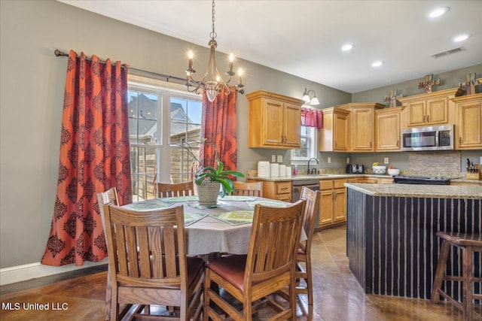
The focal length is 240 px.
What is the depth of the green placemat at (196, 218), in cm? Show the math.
Edges: (183, 213), (208, 215)
Real size ~ 16.6 cm
Size in pixels = sqrt((208 - 183)**2 + (215 - 213)**2) = 25 px
Depth = focal length * real size / size in pixels = 240 * 16.6 / 25 = 159.4 cm
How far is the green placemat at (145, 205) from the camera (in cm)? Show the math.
Edges: (124, 206), (171, 202)
Real size ~ 38.8 cm
Size in pixels = sqrt((171 - 124)**2 + (206 - 202)**2) = 47 px
Depth = focal length * real size / size in pixels = 240 * 38.8 / 47 = 198.1 cm
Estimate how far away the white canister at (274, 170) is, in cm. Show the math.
Edges: (274, 162), (274, 177)
Real size ~ 24.3 cm
Size in pixels = 177 - 162 = 15 px
Depth = focal length * real size / size in pixels = 240 * 24.3 / 15 = 388.8 cm
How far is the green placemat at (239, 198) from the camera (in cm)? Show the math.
Edges: (217, 198), (256, 198)
Real size ~ 38.7 cm
Size in pixels = 256 - 217 = 39 px
Depth = focal length * real size / size in pixels = 240 * 38.7 / 39 = 238.2 cm
